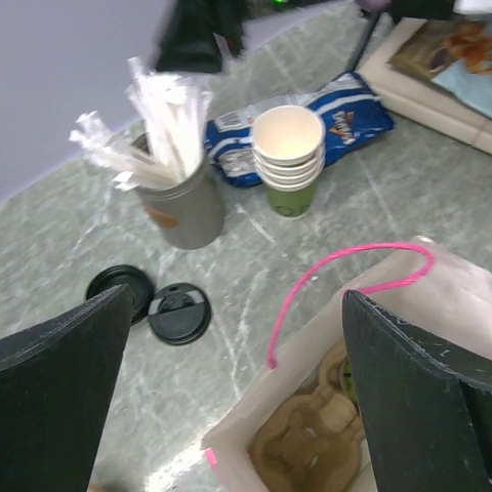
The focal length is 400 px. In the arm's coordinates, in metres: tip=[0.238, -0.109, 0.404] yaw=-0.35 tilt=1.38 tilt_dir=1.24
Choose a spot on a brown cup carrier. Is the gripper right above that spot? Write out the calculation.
Brown cup carrier: pixel (306, 450)
Where the gripper would land: (265, 376)
Error right in the picture ≈ 0.031 m
Error up in the picture ≈ -0.039 m
Picture right, in the arm's axes = (cos(yaw), sin(yaw)) = (cos(-0.35), sin(-0.35)) = (0.939, -0.343)
Picture up, in the arm's axes = (-sin(yaw), cos(yaw)) = (0.343, 0.939)
Move = error right · picture right + error up · picture up = 0.031 · (0.939, -0.343) + (-0.039) · (0.343, 0.939) = (0.016, -0.047) m
New position = tip + move = (0.238, -0.109) + (0.016, -0.047) = (0.254, -0.156) m
Distance to move = √(0.016² + (-0.047)²) = 0.050 m
Lined up (within 0.02 m)? 0.050 ≥ 0.02, so no
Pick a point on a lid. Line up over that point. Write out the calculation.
Lid: pixel (178, 312)
Where the gripper would land: (265, 376)
Error right in the picture ≈ -0.136 m
Error up in the picture ≈ 0.133 m
Picture right, in the arm's axes = (cos(yaw), sin(yaw)) = (cos(-0.35), sin(-0.35)) = (0.939, -0.343)
Picture up, in the arm's axes = (-sin(yaw), cos(yaw)) = (0.343, 0.939)
Move = error right · picture right + error up · picture up = -0.136 · (0.939, -0.343) + 0.133 · (0.343, 0.939) = (-0.082, 0.172) m
New position = tip + move = (0.238, -0.109) + (-0.082, 0.172) = (0.156, 0.063) m
Distance to move = √((-0.082)² + 0.172²) = 0.191 m
Already lined up (within 0.02 m)? 0.191 ≥ 0.02, so no
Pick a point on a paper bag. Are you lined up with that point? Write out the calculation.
Paper bag: pixel (459, 302)
Where the gripper would land: (265, 376)
Error right in the picture ≈ 0.153 m
Error up in the picture ≈ 0.060 m
Picture right, in the arm's axes = (cos(yaw), sin(yaw)) = (cos(-0.35), sin(-0.35)) = (0.939, -0.343)
Picture up, in the arm's axes = (-sin(yaw), cos(yaw)) = (0.343, 0.939)
Move = error right · picture right + error up · picture up = 0.153 · (0.939, -0.343) + 0.060 · (0.343, 0.939) = (0.164, 0.004) m
New position = tip + move = (0.238, -0.109) + (0.164, 0.004) = (0.402, -0.105) m
Distance to move = √(0.164² + 0.004²) = 0.164 m
Lined up (within 0.02 m)? 0.164 ≥ 0.02, so no
